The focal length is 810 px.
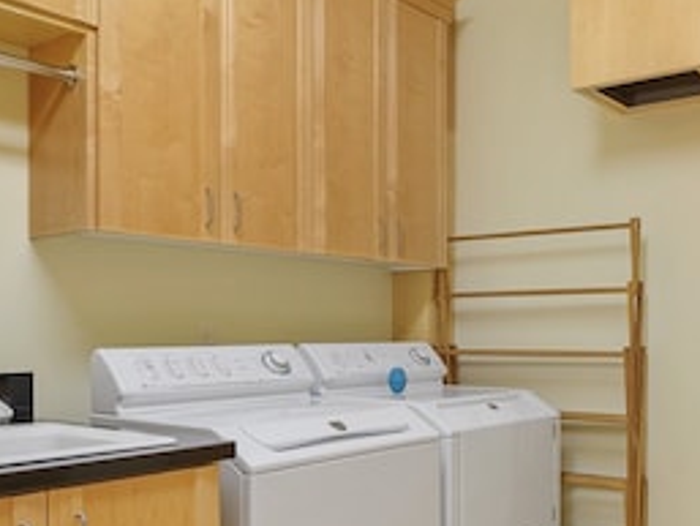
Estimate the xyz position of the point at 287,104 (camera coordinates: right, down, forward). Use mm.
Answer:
(-171, -479, 2631)

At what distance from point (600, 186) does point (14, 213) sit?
75.0 inches

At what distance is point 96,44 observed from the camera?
2.21m

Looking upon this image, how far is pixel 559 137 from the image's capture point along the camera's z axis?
307 cm

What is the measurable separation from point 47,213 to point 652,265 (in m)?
1.92

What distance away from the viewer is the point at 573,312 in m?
2.99

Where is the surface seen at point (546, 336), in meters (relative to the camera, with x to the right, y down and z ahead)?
(0.77, 0.29, 3.05)

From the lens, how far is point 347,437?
204cm

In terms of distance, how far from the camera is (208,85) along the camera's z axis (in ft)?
7.96

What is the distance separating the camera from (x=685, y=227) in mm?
2708

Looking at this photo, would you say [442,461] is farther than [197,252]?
No

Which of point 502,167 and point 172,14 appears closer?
point 172,14

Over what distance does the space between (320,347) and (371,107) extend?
2.82ft

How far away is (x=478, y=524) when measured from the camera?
2.34m

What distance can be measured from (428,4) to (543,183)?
0.81m

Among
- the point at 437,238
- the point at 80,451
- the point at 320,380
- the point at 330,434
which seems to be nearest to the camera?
the point at 80,451

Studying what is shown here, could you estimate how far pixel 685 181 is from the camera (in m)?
2.72

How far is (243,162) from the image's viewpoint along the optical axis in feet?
8.21

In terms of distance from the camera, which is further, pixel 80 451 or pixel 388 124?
pixel 388 124

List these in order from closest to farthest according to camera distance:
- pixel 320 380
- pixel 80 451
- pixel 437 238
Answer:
pixel 80 451
pixel 320 380
pixel 437 238

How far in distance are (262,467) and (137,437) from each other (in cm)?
27

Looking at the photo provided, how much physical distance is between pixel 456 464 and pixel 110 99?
1.33 m

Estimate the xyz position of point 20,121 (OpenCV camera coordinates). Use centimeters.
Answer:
(-85, -36, 239)
